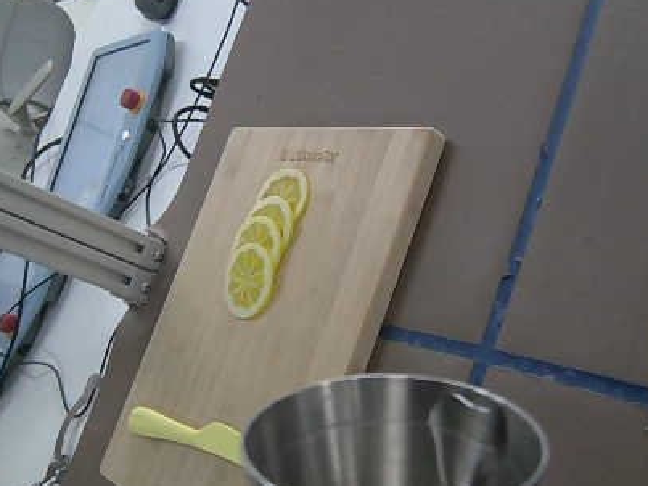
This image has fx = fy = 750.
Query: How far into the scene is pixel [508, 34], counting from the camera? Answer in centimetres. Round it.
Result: Approximately 52 centimetres
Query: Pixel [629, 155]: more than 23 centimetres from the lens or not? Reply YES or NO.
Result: YES
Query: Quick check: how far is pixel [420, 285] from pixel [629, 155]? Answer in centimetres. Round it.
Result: Approximately 15 centimetres
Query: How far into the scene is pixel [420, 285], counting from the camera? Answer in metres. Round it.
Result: Approximately 0.49 metres
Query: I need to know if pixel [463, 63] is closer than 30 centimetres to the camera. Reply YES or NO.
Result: NO
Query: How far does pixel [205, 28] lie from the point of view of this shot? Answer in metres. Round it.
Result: Approximately 1.06 metres
